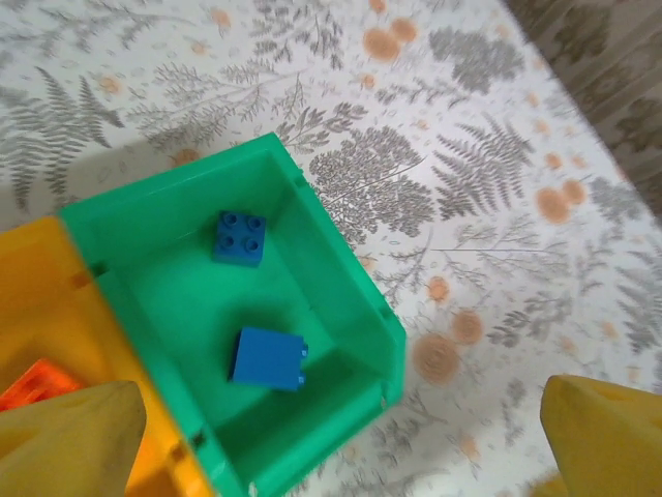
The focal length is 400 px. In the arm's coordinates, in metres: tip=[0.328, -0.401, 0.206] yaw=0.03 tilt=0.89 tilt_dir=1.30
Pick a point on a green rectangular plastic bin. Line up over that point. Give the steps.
Green rectangular plastic bin: pixel (344, 271)
Spot straight below the gripper: (241, 407)
Error right in the image: about 0.043 m
Error up in the image: about 0.071 m
Image right, in the arm's axes = (cos(yaw), sin(yaw)) = (cos(0.03), sin(0.03)) = (1.000, 0.030)
Image up, in the arm's axes = (-sin(yaw), cos(yaw)) = (-0.030, 1.000)
Move = error right * image right + error up * image up = 0.043 * (1.000, 0.030) + 0.071 * (-0.030, 1.000) = (0.041, 0.072) m
Goal = tip + move = (0.328, -0.401) + (0.041, 0.072) = (0.369, -0.329) m
Length of the move = sqrt(0.041^2 + 0.072^2) = 0.083 m
Lined up before moving (within 0.02 m)? 0.083 >= 0.02, so no
